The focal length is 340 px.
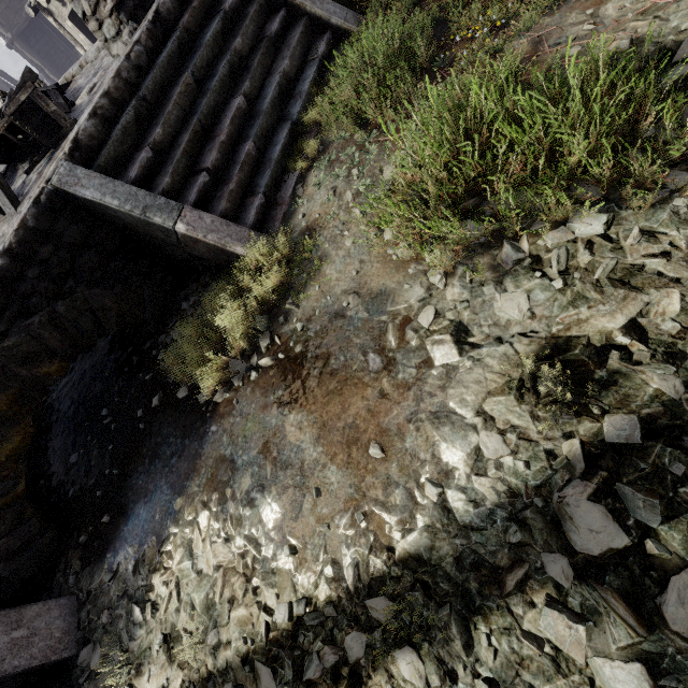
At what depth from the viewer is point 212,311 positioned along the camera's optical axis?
373cm

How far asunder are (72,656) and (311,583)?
101 inches

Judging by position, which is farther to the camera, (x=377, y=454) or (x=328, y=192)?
(x=328, y=192)

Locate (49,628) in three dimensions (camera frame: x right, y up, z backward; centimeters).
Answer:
(-260, -252, -305)

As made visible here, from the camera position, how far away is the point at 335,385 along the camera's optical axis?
2691mm

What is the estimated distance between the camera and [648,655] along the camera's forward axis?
1.40 metres

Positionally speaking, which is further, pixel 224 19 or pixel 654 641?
pixel 224 19

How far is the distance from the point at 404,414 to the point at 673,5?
3.50 meters

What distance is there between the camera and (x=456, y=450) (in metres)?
2.07

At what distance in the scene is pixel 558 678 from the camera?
1.50 meters

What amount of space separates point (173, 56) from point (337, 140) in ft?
7.33

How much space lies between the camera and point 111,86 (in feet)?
12.2

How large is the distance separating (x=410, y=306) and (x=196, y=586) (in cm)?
269

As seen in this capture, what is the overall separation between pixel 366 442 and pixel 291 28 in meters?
5.59

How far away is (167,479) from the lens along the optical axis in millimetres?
3256

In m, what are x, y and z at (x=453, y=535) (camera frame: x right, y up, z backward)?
(0.60, -1.06, -1.91)

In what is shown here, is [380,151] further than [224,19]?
No

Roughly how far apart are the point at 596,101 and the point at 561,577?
2590 mm

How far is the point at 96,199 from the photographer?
3396 mm

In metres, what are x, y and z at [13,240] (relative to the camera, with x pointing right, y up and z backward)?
(-3.06, 0.96, -3.18)

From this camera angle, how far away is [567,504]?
66.7 inches

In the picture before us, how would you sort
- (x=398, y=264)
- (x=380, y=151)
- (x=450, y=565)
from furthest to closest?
(x=380, y=151)
(x=398, y=264)
(x=450, y=565)

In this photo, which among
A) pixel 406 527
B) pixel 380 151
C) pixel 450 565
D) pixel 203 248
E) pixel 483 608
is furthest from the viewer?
pixel 203 248
